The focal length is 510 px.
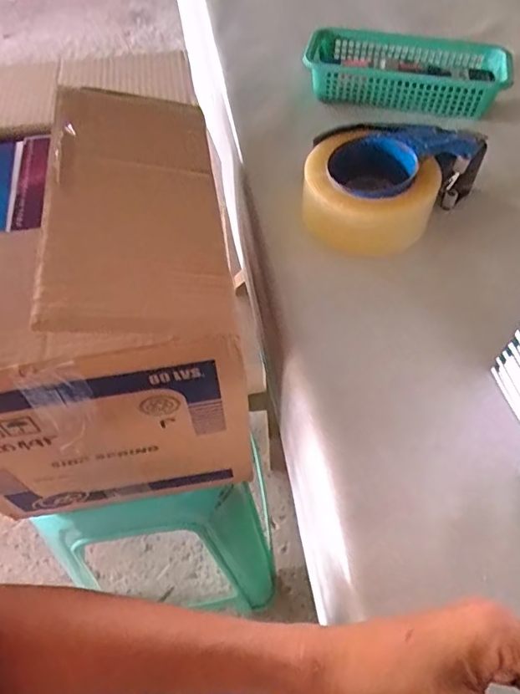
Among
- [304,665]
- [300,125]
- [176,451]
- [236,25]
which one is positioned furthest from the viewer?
[236,25]

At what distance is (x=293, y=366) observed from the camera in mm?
397

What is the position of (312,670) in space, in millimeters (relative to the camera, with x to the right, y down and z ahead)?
(25, 155, 246)

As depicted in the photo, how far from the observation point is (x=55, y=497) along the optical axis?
53.5 centimetres

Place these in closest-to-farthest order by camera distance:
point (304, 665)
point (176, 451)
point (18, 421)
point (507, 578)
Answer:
1. point (304, 665)
2. point (507, 578)
3. point (18, 421)
4. point (176, 451)

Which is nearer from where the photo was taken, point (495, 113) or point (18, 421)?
point (18, 421)

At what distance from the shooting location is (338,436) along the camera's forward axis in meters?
0.363

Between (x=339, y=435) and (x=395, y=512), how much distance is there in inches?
2.46

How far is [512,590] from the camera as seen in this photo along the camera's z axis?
1.016 feet

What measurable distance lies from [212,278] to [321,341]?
98 mm

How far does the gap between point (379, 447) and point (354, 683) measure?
0.511 ft

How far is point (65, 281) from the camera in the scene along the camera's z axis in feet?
1.116

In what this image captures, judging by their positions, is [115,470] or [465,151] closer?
[465,151]

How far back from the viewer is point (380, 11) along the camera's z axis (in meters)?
0.684

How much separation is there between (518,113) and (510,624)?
0.531m

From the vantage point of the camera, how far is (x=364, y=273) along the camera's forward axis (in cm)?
44.1

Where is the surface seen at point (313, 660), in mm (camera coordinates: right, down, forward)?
(26, 152, 248)

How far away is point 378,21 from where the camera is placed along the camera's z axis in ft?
2.222

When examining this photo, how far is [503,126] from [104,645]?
1.948 ft

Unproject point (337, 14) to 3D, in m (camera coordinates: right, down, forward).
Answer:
(0.101, -0.433, 0.671)

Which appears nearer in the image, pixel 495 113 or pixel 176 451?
pixel 176 451

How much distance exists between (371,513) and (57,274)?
0.855 feet

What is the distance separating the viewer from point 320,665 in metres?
0.246
